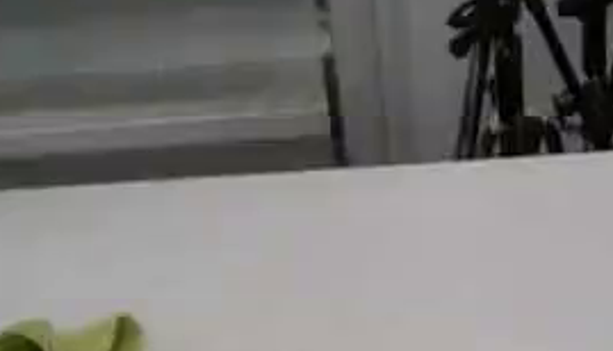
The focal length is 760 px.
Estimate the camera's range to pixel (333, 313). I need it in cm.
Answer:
approx. 44.6 centimeters
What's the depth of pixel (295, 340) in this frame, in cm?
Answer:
approx. 42.4 centimeters
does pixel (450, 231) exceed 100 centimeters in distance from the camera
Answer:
no
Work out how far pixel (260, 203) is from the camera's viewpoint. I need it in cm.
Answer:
approx. 63.8 centimeters
